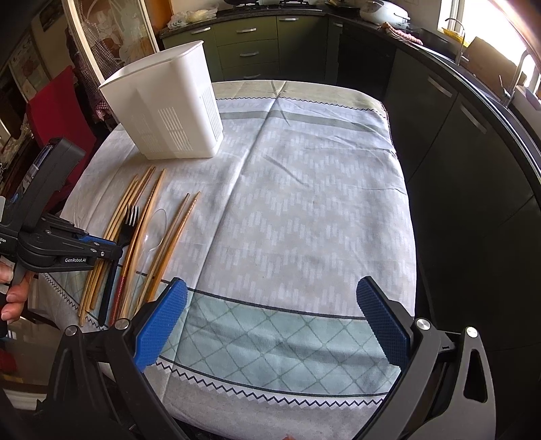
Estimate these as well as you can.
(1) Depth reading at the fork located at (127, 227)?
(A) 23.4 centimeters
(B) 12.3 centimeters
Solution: A
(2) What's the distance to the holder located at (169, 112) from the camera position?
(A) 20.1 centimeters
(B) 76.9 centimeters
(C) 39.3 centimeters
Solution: A
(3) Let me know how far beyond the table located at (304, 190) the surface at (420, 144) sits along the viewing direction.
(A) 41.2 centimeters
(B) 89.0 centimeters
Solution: A
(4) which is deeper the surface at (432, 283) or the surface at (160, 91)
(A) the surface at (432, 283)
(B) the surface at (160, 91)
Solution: A
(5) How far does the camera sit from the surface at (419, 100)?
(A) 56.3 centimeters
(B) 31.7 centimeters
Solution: A
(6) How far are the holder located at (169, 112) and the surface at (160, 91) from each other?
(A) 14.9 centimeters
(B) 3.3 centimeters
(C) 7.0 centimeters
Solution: B
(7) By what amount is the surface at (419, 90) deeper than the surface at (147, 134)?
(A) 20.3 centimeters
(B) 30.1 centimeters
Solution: B
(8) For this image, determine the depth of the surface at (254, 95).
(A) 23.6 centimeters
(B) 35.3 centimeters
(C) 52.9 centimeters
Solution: B
